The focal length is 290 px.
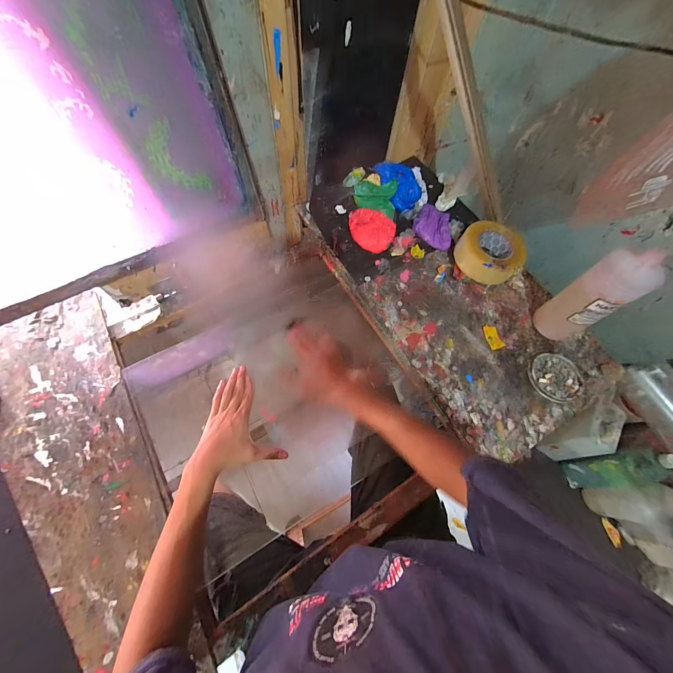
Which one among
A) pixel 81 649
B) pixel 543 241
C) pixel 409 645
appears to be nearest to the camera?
pixel 409 645

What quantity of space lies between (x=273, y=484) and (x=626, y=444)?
974mm

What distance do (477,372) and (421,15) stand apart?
0.776 meters

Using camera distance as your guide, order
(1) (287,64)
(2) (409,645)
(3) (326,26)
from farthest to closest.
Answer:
(3) (326,26) > (1) (287,64) > (2) (409,645)

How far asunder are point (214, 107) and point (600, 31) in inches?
33.84

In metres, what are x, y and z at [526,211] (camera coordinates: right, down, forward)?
(0.616, -0.405, 0.944)

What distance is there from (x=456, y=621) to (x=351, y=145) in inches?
39.25

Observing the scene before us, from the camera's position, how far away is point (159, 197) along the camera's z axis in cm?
48.3

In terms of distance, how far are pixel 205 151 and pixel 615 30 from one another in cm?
89.9

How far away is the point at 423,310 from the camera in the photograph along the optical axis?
25.63 inches

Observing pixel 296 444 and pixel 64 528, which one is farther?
pixel 296 444

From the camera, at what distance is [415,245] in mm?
713

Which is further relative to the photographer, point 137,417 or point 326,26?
point 326,26

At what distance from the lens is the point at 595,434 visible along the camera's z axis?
64.4cm

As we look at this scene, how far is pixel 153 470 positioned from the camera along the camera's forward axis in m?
0.502

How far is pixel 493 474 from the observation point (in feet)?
1.032

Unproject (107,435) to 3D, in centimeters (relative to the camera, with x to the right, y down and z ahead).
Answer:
(-40.7, 17.6, 51.7)

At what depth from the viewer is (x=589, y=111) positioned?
711mm

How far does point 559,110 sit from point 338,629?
3.681 ft

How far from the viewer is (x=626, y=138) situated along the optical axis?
661 millimetres

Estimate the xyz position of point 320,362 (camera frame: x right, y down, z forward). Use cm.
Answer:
(-3.0, 4.9, 56.0)

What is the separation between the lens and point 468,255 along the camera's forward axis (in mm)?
654

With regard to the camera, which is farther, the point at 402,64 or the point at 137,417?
the point at 402,64
